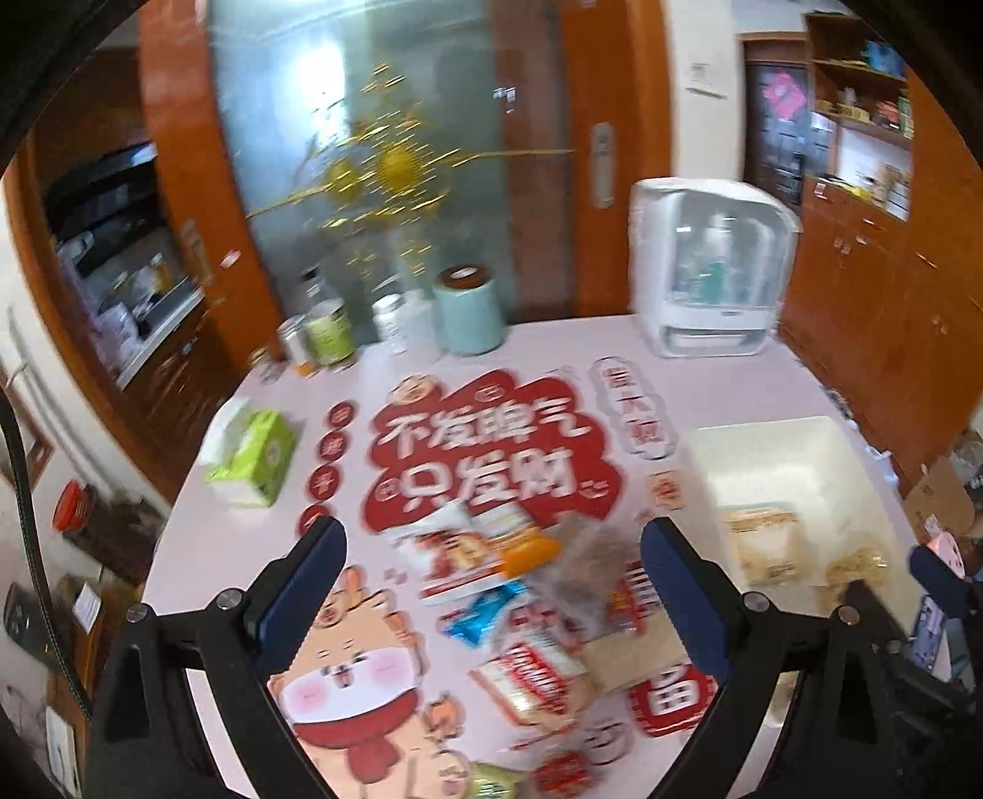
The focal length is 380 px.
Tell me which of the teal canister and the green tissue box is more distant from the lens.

the teal canister

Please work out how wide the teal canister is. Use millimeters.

approx. 98 millimeters

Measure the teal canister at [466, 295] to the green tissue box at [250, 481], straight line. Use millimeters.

approx. 417 millimeters

